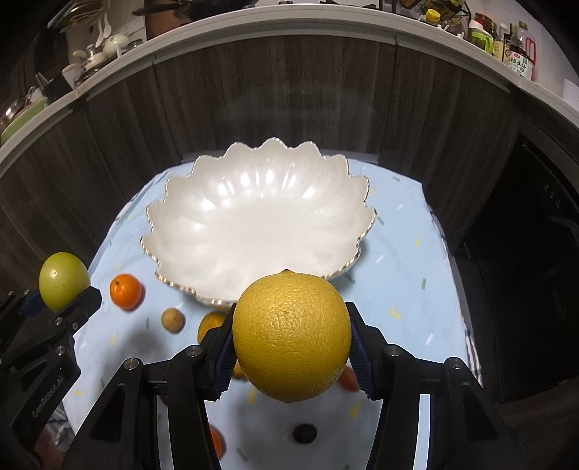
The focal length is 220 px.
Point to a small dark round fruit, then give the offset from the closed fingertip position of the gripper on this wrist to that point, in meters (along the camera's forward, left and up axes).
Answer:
(304, 433), offset (0.012, -0.009, -0.121)

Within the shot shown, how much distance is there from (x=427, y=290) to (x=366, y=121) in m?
0.427

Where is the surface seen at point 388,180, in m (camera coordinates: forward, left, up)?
(0.357, -0.170, 0.121)

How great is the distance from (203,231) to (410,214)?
0.307m

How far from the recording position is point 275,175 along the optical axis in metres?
0.342

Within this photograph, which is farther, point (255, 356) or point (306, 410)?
point (306, 410)

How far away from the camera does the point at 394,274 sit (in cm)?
24.7

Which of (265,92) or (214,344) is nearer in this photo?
(214,344)

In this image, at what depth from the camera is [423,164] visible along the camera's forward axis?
51.6 centimetres

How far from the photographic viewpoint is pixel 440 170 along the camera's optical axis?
51.3cm

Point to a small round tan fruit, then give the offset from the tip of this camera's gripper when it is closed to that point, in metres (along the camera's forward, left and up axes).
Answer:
[173, 319], offset (0.077, 0.129, -0.040)

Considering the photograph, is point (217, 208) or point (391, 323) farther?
point (217, 208)

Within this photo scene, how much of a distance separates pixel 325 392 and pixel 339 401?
17 millimetres

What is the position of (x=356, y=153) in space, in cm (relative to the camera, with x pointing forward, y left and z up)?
(53.5, -16.9, 25.1)

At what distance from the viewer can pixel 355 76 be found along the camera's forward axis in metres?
0.371

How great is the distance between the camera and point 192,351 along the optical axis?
0.231ft

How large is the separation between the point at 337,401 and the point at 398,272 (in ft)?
0.534

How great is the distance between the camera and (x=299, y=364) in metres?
0.071

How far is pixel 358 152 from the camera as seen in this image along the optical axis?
0.531 metres

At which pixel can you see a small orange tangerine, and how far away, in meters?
[125, 291], 0.210 meters
